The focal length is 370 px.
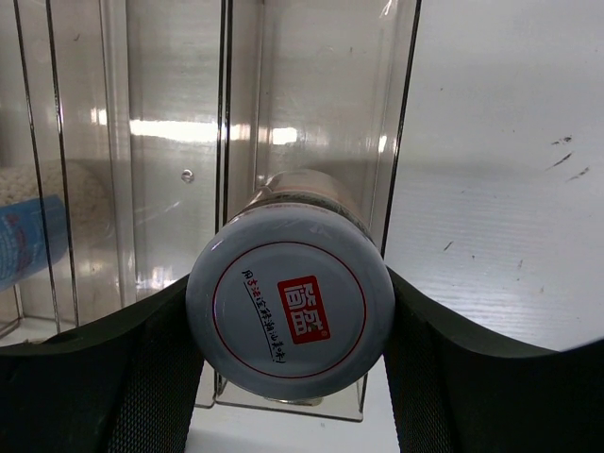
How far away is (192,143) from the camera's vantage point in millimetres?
227

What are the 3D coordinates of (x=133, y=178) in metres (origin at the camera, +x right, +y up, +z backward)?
(-0.113, 0.029, -0.235)

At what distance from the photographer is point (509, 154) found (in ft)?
0.70

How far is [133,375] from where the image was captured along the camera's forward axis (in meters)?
0.08

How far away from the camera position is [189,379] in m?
0.11

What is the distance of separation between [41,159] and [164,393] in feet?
0.70

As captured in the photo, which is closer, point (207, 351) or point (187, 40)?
point (207, 351)

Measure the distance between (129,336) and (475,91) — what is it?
0.21m

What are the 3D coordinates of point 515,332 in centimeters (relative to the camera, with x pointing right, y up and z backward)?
(13.5, -7.2, -24.2)

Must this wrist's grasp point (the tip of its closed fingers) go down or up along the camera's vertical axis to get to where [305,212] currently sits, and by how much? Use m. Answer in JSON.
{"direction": "up", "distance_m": 0.022}

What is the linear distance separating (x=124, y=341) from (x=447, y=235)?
197 mm

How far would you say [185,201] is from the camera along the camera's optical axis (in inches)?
9.32

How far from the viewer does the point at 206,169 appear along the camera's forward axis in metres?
0.23

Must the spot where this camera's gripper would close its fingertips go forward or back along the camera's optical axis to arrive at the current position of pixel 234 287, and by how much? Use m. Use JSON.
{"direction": "back", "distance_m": 0.044}

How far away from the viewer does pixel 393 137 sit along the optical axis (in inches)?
8.52

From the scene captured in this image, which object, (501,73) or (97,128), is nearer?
(501,73)

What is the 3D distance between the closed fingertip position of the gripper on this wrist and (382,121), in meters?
0.11

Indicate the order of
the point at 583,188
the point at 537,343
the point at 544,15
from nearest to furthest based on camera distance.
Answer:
the point at 544,15 < the point at 583,188 < the point at 537,343

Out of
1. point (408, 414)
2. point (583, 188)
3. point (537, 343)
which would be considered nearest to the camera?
point (408, 414)

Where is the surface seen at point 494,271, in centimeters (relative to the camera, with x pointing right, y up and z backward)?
(11.6, -3.0, -23.2)

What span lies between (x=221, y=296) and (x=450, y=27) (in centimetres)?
18.8

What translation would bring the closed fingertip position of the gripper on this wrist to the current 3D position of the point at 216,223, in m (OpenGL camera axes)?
(-0.054, 0.019, -0.089)

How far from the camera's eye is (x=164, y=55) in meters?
0.21

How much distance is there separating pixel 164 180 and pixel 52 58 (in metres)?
0.10

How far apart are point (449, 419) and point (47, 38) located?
0.908ft

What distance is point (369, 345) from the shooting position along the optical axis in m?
0.11
